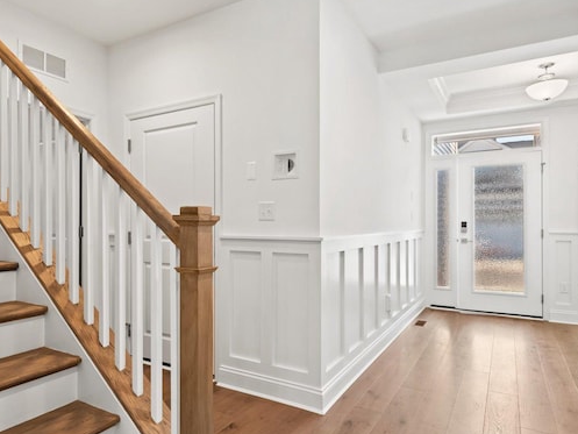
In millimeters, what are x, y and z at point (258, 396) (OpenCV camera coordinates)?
(-206, 1191, 2665)

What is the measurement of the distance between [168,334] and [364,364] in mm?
1581

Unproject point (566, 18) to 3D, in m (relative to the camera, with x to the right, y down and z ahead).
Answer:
(2.05, -1.48, 3.11)

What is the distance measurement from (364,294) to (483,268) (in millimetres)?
2796

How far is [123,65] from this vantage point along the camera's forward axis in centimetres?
339

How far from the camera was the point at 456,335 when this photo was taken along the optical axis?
425cm

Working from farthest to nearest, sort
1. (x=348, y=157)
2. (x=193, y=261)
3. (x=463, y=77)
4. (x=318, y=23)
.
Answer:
(x=463, y=77)
(x=348, y=157)
(x=318, y=23)
(x=193, y=261)

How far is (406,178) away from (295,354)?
2.97 m

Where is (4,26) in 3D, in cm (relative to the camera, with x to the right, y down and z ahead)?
(-208, -140, 277)

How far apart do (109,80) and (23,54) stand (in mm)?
715

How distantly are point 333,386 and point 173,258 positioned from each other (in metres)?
1.65

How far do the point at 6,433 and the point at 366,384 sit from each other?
2.25 metres

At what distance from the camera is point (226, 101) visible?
2.87 m

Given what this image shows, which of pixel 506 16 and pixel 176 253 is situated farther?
pixel 506 16

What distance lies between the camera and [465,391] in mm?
2838

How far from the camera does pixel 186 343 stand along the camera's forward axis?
1.44 meters

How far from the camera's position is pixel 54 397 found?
159 centimetres

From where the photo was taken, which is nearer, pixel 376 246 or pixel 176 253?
pixel 176 253

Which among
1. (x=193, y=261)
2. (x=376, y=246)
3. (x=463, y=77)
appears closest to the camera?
(x=193, y=261)

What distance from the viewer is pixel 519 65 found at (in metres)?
4.21

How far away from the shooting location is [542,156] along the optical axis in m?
5.05

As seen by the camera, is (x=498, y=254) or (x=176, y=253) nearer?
(x=176, y=253)

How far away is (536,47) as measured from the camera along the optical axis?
3275mm
